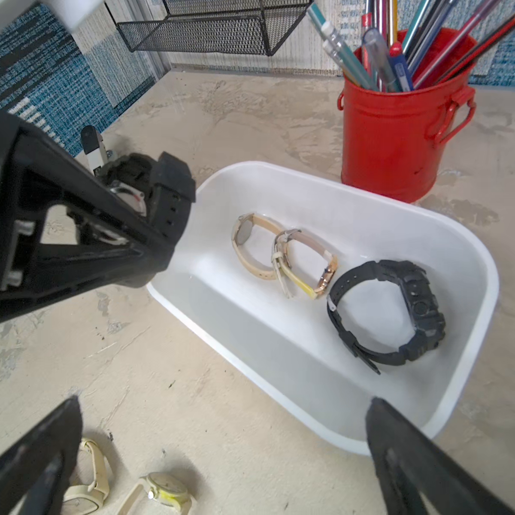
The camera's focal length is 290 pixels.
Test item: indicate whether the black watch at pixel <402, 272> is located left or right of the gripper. Right.
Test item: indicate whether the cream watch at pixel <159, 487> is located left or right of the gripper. Left.
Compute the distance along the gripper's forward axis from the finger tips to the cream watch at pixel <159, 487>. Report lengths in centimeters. 5.1 centimeters.
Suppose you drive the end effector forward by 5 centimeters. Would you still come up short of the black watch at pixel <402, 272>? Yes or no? Yes.
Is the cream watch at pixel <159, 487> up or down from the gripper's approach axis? Down.
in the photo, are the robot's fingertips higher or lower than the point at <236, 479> Higher.
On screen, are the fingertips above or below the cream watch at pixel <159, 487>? Above.
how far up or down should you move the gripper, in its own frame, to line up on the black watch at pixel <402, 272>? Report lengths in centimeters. 2.0 centimeters down.
